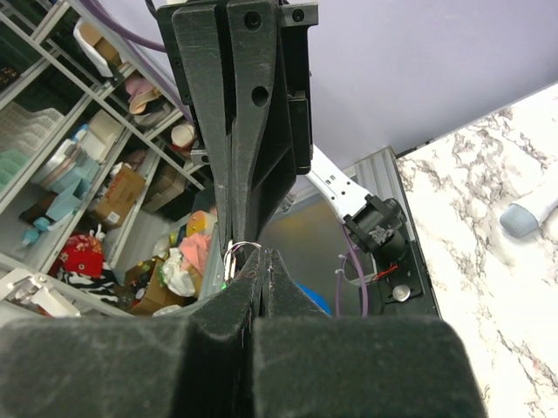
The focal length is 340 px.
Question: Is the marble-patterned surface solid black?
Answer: No, the marble-patterned surface is mostly white with darker veins.

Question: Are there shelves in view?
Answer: Yes, there are shelves filled with various items on the left.

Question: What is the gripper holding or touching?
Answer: The gripper doesn't appear to be holding any object, though a thin wire is visible by its fingers.

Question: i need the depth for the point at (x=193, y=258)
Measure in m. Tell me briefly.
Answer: 2.07 m from the camera.

